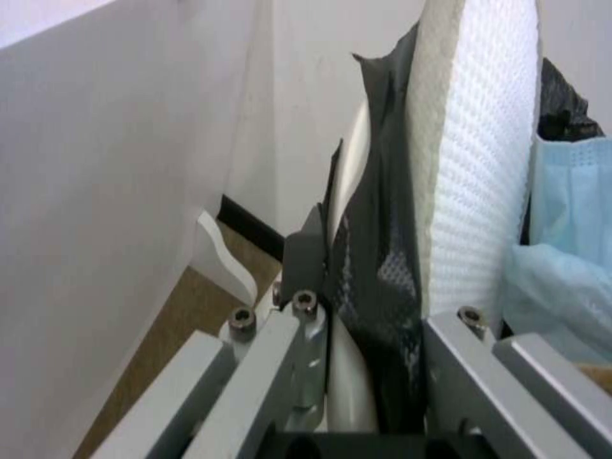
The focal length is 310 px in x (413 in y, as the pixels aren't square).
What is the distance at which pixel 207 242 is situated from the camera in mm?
534

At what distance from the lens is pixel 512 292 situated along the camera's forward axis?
145 mm

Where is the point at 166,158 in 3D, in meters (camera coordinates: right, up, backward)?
(-0.147, 0.055, -0.329)

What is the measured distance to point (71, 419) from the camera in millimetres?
349

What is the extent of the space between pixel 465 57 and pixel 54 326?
1.027 ft

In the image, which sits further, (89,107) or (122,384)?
(122,384)

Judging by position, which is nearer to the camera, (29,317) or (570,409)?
(570,409)

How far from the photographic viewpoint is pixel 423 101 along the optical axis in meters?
0.094

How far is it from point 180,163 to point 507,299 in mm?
342

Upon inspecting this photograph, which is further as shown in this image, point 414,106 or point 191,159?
point 191,159

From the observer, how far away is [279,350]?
76mm

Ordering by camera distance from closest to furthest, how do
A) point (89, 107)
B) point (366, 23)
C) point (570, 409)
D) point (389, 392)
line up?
point (570, 409) → point (389, 392) → point (89, 107) → point (366, 23)

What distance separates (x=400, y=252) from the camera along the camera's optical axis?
90mm

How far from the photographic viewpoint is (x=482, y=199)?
0.375 ft

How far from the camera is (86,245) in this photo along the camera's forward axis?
25.2 centimetres

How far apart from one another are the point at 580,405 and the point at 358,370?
1.96 inches

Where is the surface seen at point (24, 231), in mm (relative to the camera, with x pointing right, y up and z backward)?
(-169, -2, -186)

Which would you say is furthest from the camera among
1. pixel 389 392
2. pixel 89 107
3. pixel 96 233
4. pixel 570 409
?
pixel 96 233

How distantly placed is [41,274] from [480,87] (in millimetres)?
271

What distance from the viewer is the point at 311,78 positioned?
457 mm

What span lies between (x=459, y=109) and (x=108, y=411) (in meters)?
0.521

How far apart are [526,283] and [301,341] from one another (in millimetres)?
114

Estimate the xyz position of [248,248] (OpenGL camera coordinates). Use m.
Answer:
(-0.116, -0.032, -0.647)
